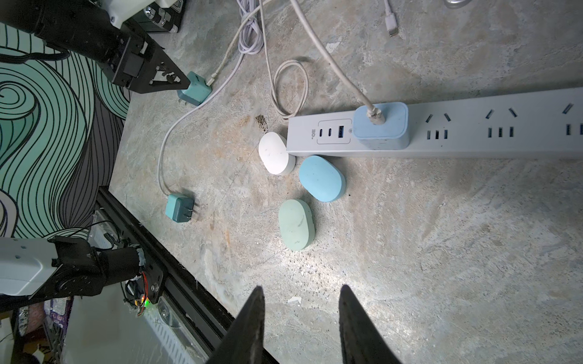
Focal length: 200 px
Roughly where is the light-blue adapter relative to the camera, in centimetres? Use x right, y down, z forward for the axes and give x, y, z.
(6.8, -4.1, 16.6)

hey, could you tell me where the power strip is compared to the gripper's fingertips? i'd like x, y, z in centimetres, with the camera's axes being x right, y down, z forward.
(14.8, -8.7, 7.7)

How far and in which direction is the loose connector from the gripper's fingertips? Give it as x, y, z in centimetres using camera axes x right, y down, z forward.
(11.0, -21.6, 14.2)

